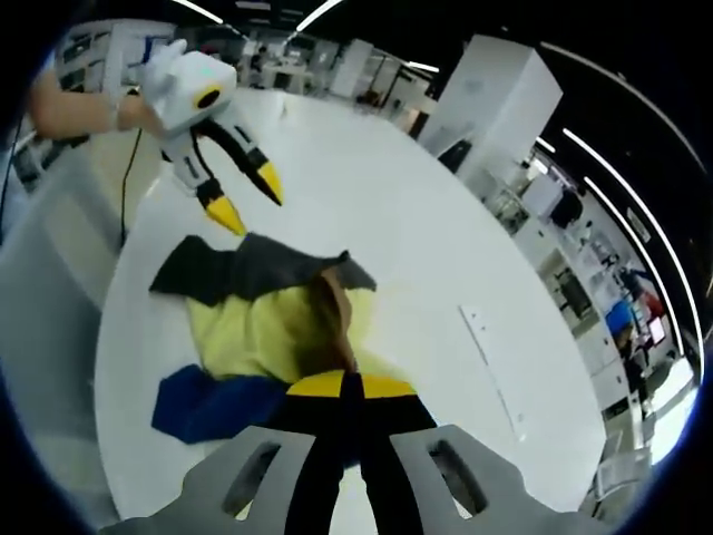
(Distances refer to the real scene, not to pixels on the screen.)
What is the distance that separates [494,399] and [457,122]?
3033 mm

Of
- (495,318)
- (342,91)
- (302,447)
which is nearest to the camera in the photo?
(302,447)

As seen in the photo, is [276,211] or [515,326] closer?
[276,211]

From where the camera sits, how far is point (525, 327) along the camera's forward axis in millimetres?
460

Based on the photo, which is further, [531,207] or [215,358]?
[531,207]

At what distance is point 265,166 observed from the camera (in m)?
0.21

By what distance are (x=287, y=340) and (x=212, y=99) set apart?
0.822 ft

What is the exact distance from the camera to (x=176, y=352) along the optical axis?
7.55 inches

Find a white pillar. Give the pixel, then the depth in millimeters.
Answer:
[490, 100], 1827 millimeters

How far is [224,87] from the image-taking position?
0.13m

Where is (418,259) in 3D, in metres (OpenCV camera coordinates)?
(0.133, -0.018, 0.462)

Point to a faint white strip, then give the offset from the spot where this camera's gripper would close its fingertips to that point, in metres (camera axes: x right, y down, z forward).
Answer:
[490, 357], offset (0.240, 0.107, 0.226)

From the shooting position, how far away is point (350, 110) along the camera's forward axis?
1.38 meters

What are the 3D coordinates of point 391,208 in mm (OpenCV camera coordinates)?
(96, -144, 560)

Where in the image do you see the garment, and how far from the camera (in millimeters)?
[245, 323], 245 millimeters

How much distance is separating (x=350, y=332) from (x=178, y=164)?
0.900 feet

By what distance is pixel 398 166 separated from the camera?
820 millimetres

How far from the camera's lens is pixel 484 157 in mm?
2209

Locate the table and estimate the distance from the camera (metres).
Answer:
(401, 223), 0.531 metres

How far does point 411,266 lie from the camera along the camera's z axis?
43.7 centimetres

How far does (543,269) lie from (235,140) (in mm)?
2525
